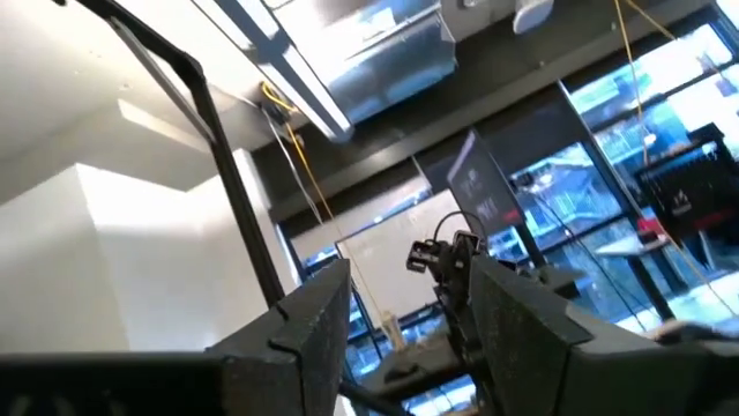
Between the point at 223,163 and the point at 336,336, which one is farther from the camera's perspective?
the point at 223,163

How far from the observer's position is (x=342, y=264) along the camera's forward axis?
0.330 ft

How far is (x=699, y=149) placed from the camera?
113.80 inches

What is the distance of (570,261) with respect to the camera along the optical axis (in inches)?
128.02

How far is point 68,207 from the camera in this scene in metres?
2.643

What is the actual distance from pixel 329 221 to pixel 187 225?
51.16 inches

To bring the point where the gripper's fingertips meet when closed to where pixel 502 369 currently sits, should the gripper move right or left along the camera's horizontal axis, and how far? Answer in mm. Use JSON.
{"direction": "right", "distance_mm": 18}

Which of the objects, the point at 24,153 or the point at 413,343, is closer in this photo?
the point at 413,343

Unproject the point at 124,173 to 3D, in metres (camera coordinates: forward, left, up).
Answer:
(3.189, 2.172, 0.303)

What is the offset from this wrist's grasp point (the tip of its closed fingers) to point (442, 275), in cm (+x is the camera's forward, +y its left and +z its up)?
(53.5, -10.3, -9.5)

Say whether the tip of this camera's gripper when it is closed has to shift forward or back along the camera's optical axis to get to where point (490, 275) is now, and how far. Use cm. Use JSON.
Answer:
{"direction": "back", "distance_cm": 1.8}

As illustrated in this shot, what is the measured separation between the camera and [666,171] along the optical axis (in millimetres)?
2924

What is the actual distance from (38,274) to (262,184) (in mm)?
1942

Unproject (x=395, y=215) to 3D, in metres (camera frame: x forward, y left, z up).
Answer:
(3.550, -0.176, -0.059)

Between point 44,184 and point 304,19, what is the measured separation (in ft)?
7.382

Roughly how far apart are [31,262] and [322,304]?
11.626 feet

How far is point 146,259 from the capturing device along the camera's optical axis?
2.823m

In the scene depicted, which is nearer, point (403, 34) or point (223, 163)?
point (223, 163)

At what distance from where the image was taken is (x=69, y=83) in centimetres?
237.4

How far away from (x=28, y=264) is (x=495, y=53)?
13.622 feet

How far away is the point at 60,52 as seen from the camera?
7.137 ft

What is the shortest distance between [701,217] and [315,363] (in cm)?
370.2

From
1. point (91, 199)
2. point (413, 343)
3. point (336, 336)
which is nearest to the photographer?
point (336, 336)

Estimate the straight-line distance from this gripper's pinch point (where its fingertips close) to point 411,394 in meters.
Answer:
1.090

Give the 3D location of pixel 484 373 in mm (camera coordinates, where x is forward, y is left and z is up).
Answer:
(723, -208, -319)

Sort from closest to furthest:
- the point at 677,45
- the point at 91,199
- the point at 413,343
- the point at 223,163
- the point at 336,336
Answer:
the point at 336,336 < the point at 223,163 < the point at 413,343 < the point at 91,199 < the point at 677,45

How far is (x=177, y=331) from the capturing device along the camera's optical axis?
107.57 inches
